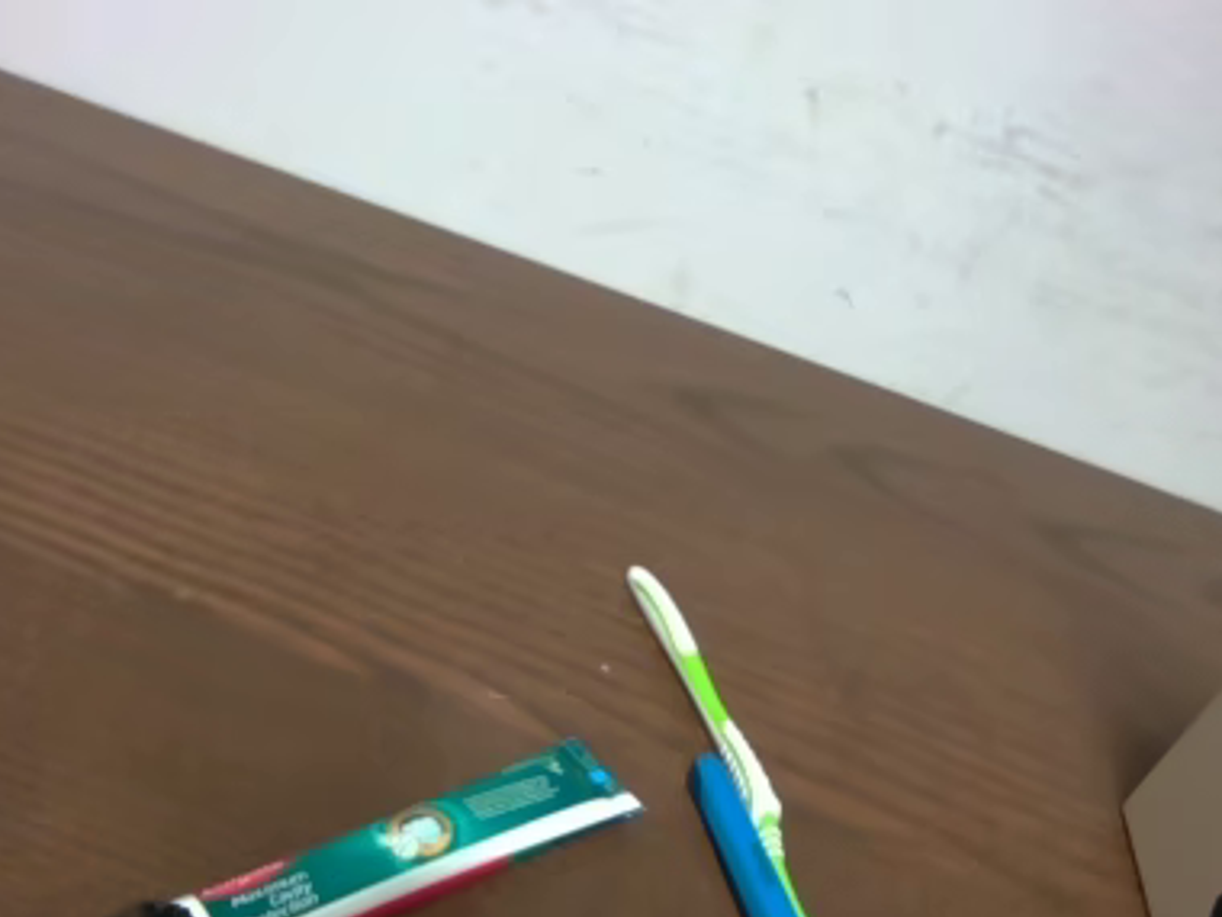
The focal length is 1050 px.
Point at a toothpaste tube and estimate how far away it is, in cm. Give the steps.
Pixel: (329, 889)
Endpoints: (392, 818), (427, 898)
Size in the image = √((427 - 392)² + (898 - 818)²) = 87 px
Actual size ≈ 2.1 cm
Depth = focal length × actual size / size in the image = 1050 × 2.1 / 87 = 25.3 cm
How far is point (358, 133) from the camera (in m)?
0.57
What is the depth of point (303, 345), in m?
0.45
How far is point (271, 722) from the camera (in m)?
0.30
